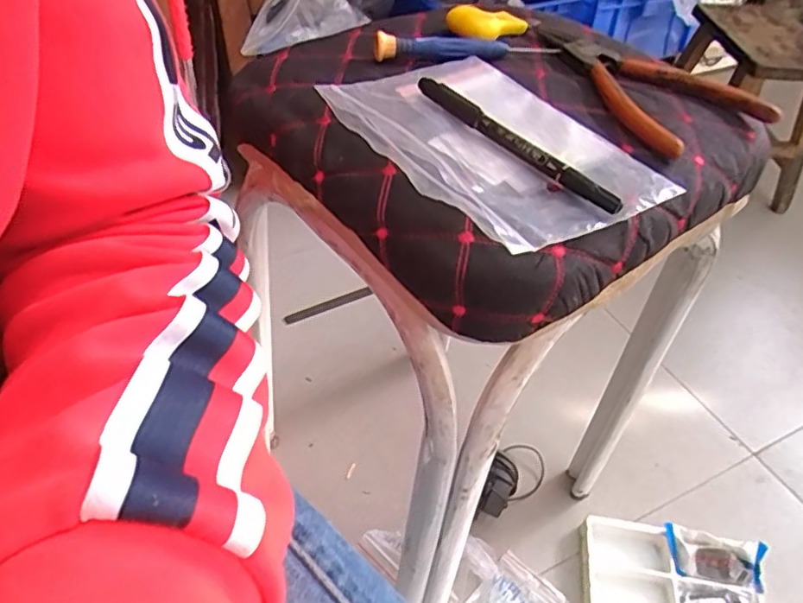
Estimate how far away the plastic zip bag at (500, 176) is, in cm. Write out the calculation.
Opposite edges: (316, 85), (683, 192)
Real size ≈ 20.0 cm
Size in the image = √((683 − 316)² + (192 − 85)²) = 382 px
Focal length ≈ 600 px
Distance from the camera = focal length × real size ÷ size in the image = 600 × 20.0 ÷ 382 = 31.4 cm
